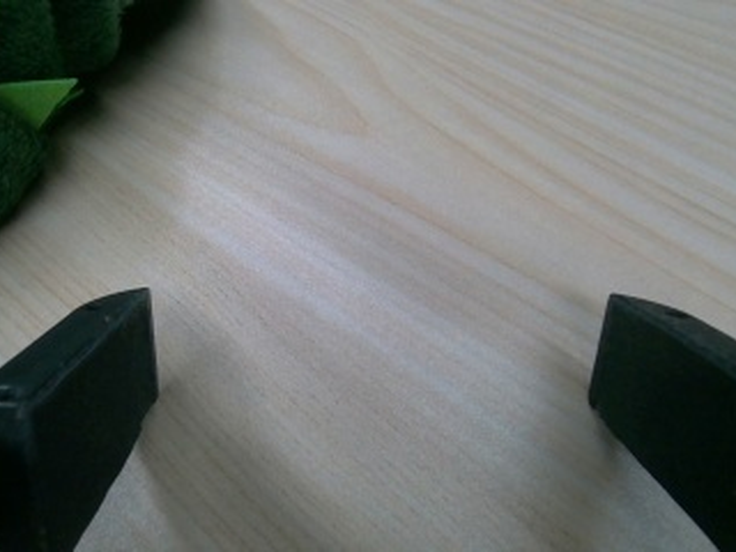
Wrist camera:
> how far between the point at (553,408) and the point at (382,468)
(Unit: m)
Approximately 0.036 m.
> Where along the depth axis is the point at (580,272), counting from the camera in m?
Approximately 0.118 m.
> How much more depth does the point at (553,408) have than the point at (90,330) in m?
Approximately 0.037 m.
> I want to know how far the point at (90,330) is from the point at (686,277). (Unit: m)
Approximately 0.123 m.
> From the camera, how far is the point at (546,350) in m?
Approximately 0.108 m.
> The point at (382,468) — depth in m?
Approximately 0.094 m.
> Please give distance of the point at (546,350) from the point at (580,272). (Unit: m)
Approximately 0.022 m.
